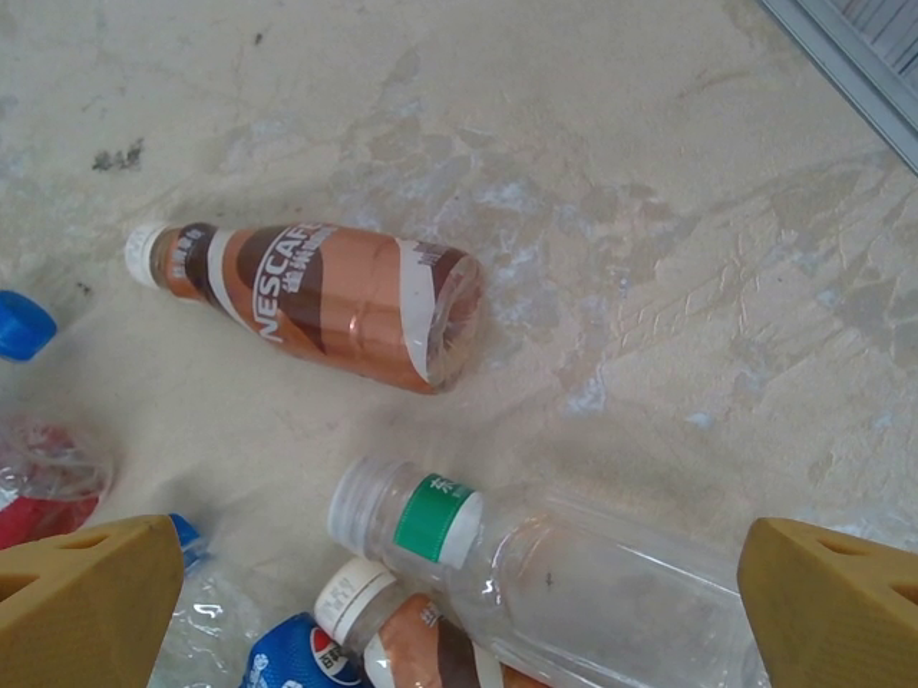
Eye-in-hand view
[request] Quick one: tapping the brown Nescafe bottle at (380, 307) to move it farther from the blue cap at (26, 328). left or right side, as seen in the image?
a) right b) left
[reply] b
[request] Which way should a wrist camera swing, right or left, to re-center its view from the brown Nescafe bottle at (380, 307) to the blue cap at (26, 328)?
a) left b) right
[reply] a
